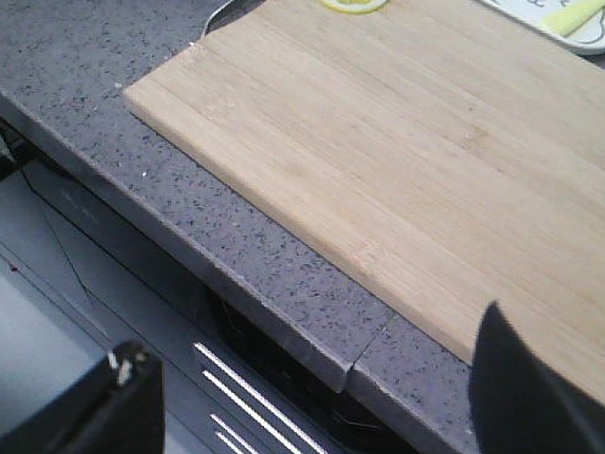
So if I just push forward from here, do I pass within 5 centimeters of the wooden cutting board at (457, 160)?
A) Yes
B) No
B) No
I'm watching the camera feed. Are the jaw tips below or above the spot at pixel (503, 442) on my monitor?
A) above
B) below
A) above
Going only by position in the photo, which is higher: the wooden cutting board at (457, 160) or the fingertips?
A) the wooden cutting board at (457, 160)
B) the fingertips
A) the wooden cutting board at (457, 160)
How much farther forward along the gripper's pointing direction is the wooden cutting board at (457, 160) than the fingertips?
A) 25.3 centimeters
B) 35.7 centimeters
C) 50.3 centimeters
A) 25.3 centimeters
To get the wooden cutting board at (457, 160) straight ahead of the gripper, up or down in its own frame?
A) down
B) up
A) down
